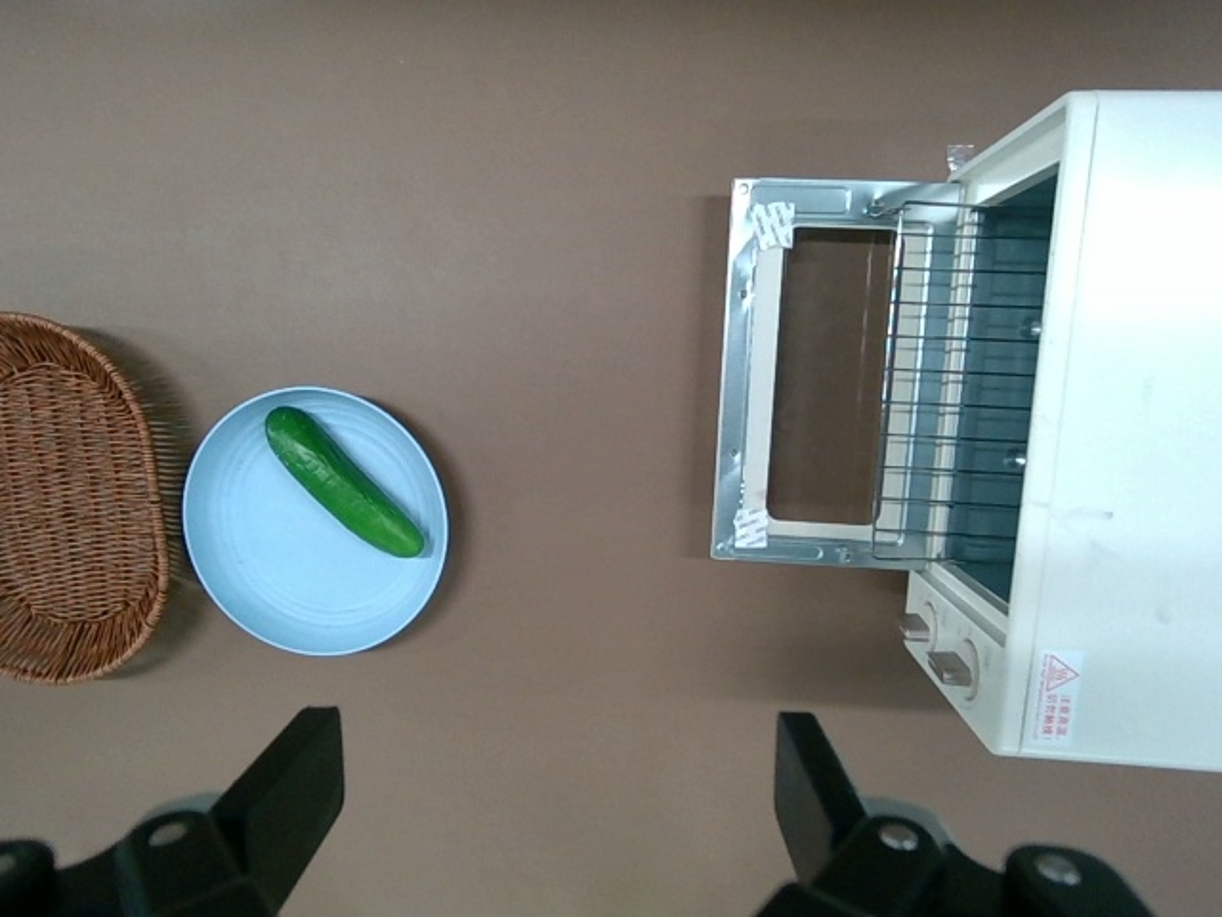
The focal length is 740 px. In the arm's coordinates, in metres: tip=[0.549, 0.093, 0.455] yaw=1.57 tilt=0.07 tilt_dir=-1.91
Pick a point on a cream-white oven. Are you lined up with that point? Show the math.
Cream-white oven: at (1127, 383)
Going straight down, the gripper lands at: (645, 464)
Error right in the image ~ 0.257 m
Error up in the image ~ 0.063 m
Image right, in the arm's axes = (cos(yaw), sin(yaw)) = (cos(1.57), sin(1.57)) = (0.001, 1.000)
Image up, in the arm's axes = (-sin(yaw), cos(yaw)) = (-1.000, 0.001)
Move = error right * image right + error up * image up = 0.257 * (0.001, 1.000) + 0.063 * (-1.000, 0.001) = (-0.063, 0.257) m
Target = tip + move = (0.549, 0.093) + (-0.063, 0.257) = (0.486, 0.350) m
Length of the move = sqrt((-0.063)**2 + 0.257**2) = 0.265 m
Lined up (within 0.02 m)? 0.265 >= 0.02, so no
